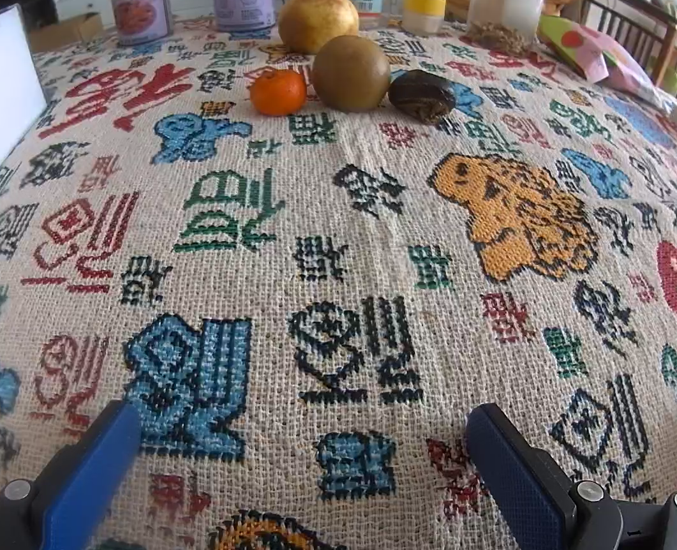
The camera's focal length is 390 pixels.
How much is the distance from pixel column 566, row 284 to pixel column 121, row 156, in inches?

~9.3 inches

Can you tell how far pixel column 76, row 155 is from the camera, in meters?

Somewhere near 0.192 meters.

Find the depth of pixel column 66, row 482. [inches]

It's about 2.3 inches away.

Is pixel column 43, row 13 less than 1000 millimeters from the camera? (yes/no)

no

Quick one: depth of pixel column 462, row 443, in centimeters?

Estimated at 10.8 centimeters.

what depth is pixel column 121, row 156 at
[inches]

7.5 inches or so.

